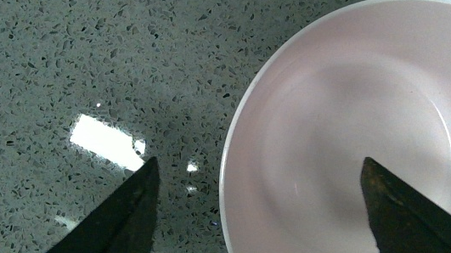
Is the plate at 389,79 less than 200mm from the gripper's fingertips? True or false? True
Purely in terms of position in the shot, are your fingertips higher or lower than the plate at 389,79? Lower
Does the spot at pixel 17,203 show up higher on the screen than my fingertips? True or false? False
